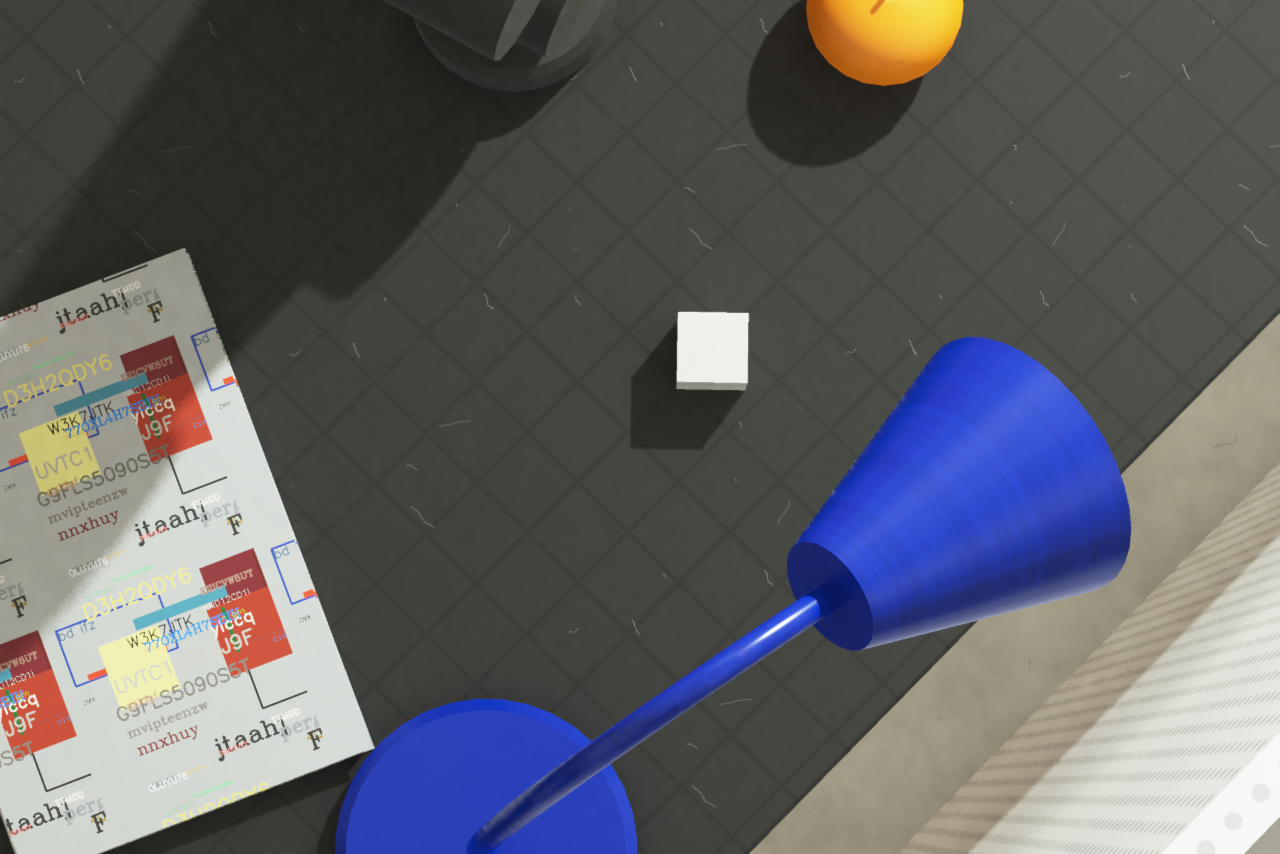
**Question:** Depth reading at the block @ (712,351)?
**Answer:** About 1.64 m.

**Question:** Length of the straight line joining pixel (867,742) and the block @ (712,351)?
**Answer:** About 0.82 m.

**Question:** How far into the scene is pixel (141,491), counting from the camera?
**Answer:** About 1.65 m.

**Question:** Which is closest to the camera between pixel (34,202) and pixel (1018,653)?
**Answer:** Pixel (34,202).

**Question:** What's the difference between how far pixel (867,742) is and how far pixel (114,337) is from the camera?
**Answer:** About 0.76 m.

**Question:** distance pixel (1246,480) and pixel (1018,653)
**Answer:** About 0.18 m.

